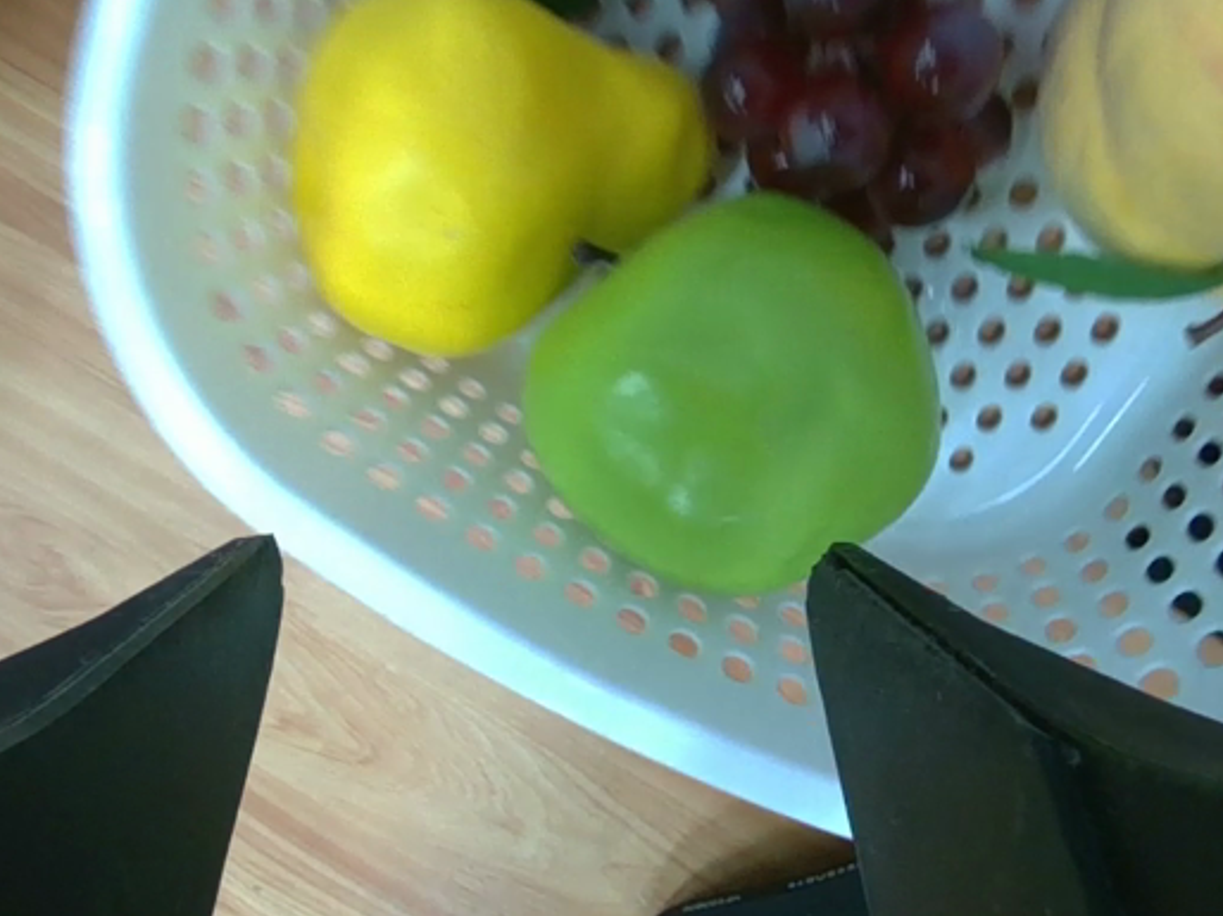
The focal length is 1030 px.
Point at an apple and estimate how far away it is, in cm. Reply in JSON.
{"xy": [734, 398], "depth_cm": 17.3}
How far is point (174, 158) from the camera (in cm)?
18.8
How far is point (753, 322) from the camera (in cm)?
17.3
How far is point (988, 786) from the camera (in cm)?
8.7
